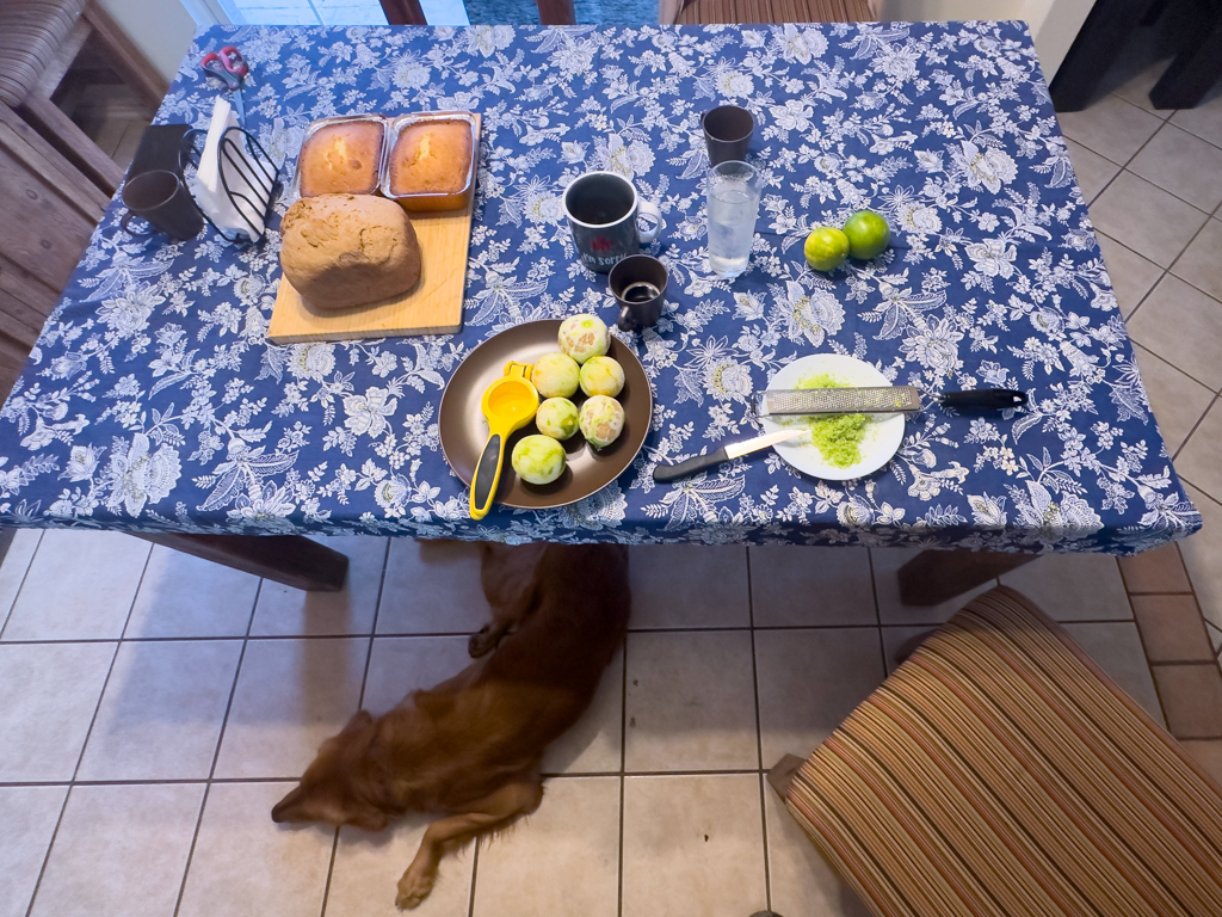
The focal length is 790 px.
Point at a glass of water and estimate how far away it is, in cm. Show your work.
Position in the image: (732, 216)
Edge pixels: (727, 276), (735, 161)
Size in pixels = sqrt((735 - 727)^2 + (276 - 161)^2) = 115 px
Real size ≈ 14.4 cm
Depth = focal length * real size / size in pixels = 790 * 14.4 / 115 = 98.9 cm
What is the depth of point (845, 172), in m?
1.08
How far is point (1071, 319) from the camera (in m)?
0.96
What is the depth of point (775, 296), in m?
1.00
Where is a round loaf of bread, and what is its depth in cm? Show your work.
Position in the image: (349, 250)
Edge pixels: (282, 245), (419, 256)
Size in pixels = sqrt((419 - 282)^2 + (256 - 245)^2) = 137 px
Real size ≈ 17.1 cm
Depth = focal length * real size / size in pixels = 790 * 17.1 / 137 = 98.6 cm
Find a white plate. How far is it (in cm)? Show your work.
Position in the image: (874, 430)
Edge pixels: (795, 361), (874, 471)
Size in pixels = sqrt((874 - 795)^2 + (471 - 361)^2) = 135 px
Real size ≈ 15.5 cm
Depth = focal length * real size / size in pixels = 790 * 15.5 / 135 = 90.7 cm
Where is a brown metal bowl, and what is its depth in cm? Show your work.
Position in the image: (576, 451)
Edge pixels: (443, 400), (643, 442)
Size in pixels = sqrt((643 - 443)^2 + (442 - 400)^2) = 204 px
Real size ≈ 24.0 cm
Depth = focal length * real size / size in pixels = 790 * 24.0 / 204 = 92.9 cm
